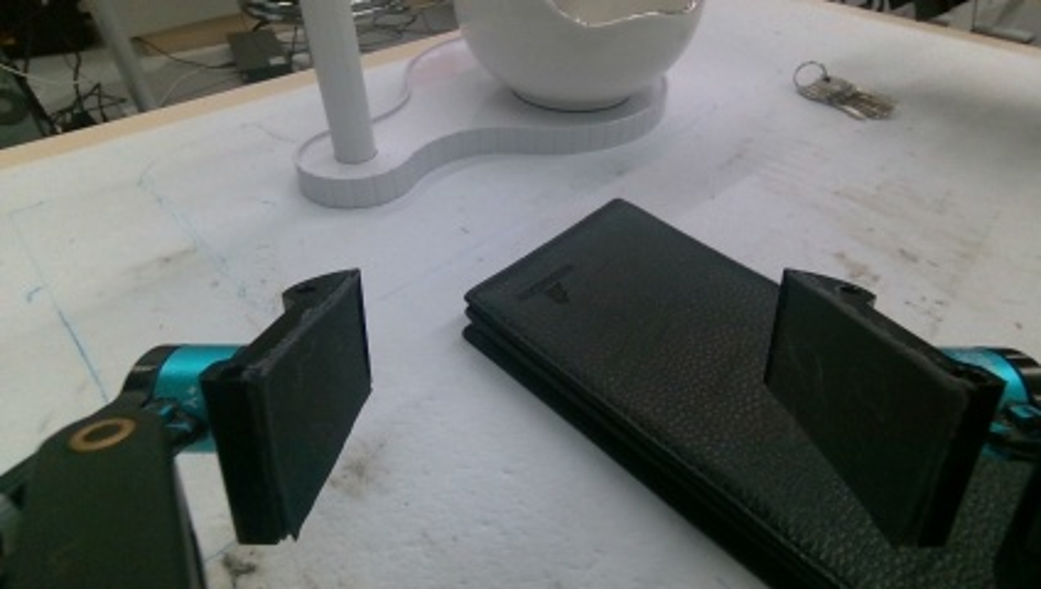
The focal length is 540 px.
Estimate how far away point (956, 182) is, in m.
0.29
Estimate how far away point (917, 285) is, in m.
0.23
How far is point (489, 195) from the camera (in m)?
0.27
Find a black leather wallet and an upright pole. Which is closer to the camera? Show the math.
Black leather wallet: at (639, 332), depth: about 17.8 cm
Upright pole: at (335, 74), depth: about 23.2 cm
Compare the depths: 17.8 < 23.2
Answer: black leather wallet
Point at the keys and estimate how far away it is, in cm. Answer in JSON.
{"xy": [843, 94], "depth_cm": 36.6}
